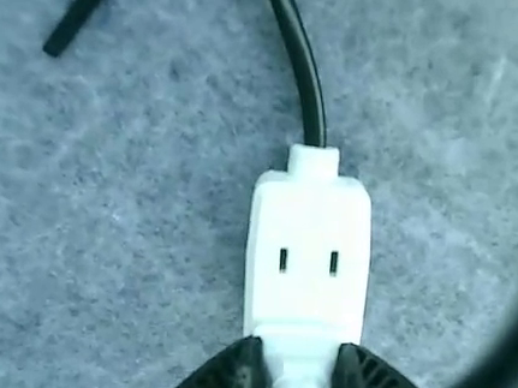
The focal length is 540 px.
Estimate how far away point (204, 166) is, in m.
0.137
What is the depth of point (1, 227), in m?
0.141
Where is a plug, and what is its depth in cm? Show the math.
Position in the image: (307, 264)
Endpoints: (245, 292), (364, 302)
Span in pixels = √((364 − 245)² + (302 − 292)²) = 119 px
Actual span ≈ 2.8 cm
Distance from the camera = focal length × actual span ÷ span in pixels = 540 × 2.8 ÷ 119 = 12.7 cm
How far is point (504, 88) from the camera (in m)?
0.132
